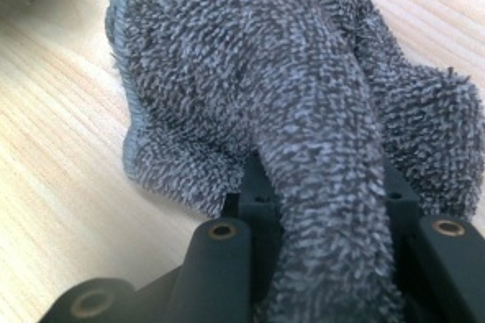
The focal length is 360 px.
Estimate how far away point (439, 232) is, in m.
0.070
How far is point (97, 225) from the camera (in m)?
0.114
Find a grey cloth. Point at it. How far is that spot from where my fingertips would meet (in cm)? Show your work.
Where the fingertips would meet: pixel (309, 179), depth ≈ 11.2 cm
Grey cloth: pixel (279, 79), depth ≈ 8.5 cm
Forward = object depth - fingertip depth = 8.5 - 11.2 = -2.7 cm
Right of the fingertips ≈ -0.9 cm
Down from the fingertips ≈ -2.6 cm
Distance = sqrt(forward^2 + right^2 + down^2) = sqrt((-2.7)^2 + (-0.9)^2 + (-2.6)^2) = 3.9 cm
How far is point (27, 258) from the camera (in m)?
0.110
